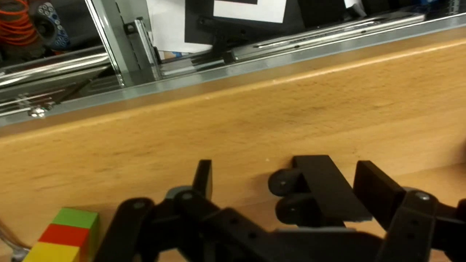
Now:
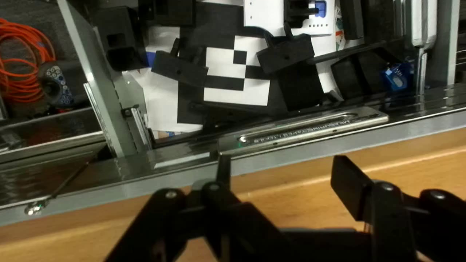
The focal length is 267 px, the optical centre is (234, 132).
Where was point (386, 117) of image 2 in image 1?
[422, 16]
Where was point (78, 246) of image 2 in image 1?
[89, 139]
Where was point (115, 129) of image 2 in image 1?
[118, 44]
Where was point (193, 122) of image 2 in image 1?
[201, 42]
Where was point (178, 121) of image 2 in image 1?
[186, 40]
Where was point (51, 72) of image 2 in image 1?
[43, 9]
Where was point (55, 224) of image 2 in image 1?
[63, 119]
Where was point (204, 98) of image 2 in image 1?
[213, 13]
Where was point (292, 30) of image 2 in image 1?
out of view
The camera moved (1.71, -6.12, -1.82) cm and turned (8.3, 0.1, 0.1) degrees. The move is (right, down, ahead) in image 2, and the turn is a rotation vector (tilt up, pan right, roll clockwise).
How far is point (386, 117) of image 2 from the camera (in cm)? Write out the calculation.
Same point in image 1: (422, 16)
Lens distortion: small
With the camera's turn undone = (422, 16) rotated by (-8.3, -0.1, -0.1) degrees = (412, 59)
Parallax in y = 59 - 117 = -58 px
Pixels from centre = 59 - 132 = -73 px
Depth = (focal length · move down - pixels from centre · move ahead) / parallax = (267 · (-6.12) - (-73) · (-1.82)) / (-58) = (-1634.04 - 132.86) / (-58) = -1766.9 / (-58) = 30.5 cm
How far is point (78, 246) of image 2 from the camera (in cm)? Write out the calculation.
Same point in image 1: (89, 139)
Lens distortion: small
With the camera's turn undone = (89, 139) rotated by (-8.3, -0.1, -0.1) degrees = (86, 178)
Parallax in y = 178 - 246 = -68 px
Pixels from centre = 178 - 132 = 46 px
Depth = (focal length · move down - pixels from centre · move ahead) / parallax = (267 · (-6.12) - 46 · (-1.82)) / (-68) = (-1634.04 - (-83.72)) / (-68) = -1550.32 / (-68) = 22.8 cm
